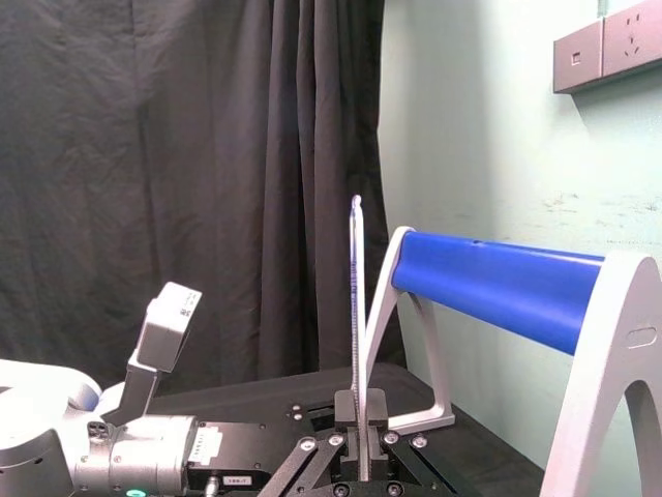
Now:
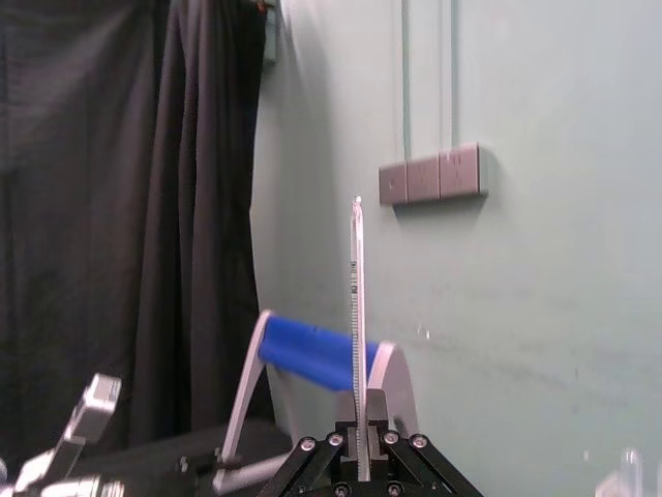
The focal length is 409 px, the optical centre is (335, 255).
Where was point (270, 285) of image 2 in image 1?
[400, 218]
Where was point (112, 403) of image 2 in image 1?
[185, 319]
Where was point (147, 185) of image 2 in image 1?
[266, 108]
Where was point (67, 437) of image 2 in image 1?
[134, 360]
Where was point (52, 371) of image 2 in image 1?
hidden
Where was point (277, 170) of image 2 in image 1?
[408, 81]
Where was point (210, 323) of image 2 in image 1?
[335, 254]
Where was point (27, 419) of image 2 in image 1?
hidden
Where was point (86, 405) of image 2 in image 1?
[148, 319]
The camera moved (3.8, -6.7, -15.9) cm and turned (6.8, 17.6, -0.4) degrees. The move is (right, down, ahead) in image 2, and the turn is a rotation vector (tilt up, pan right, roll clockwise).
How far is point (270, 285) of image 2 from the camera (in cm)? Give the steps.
Same point in image 1: (400, 218)
Lens distortion: small
Corrected for the turn = (400, 218) rotated by (-6.8, -17.6, 0.4) degrees = (273, 267)
Disparity in y = 267 − 285 = -18 px
Pixels from centre = 267 − 255 = 12 px
Depth = (focal length × move down − pixels from centre × move ahead) / disparity = (409 × (-6.7) − 12 × (-15.9)) / (-18) = (-2740.3 − (-190.8)) / (-18) = -2549.5 / (-18) = 141.6 cm
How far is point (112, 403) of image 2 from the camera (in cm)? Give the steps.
Same point in image 1: (185, 319)
Lens distortion: small
Corrected for the turn = (185, 319) rotated by (-6.8, -17.6, 0.4) degrees = (10, 386)
Disparity in x = 10 − 112 = -102 px
Pixels from centre = 10 − 335 = -325 px
Depth = (focal length × move right − pixels from centre × move ahead) / disparity = (409 × 3.8 − (-325) × (-15.9)) / (-102) = (1554.2 − 5167.5) / (-102) = -3613.3 / (-102) = 35.4 cm
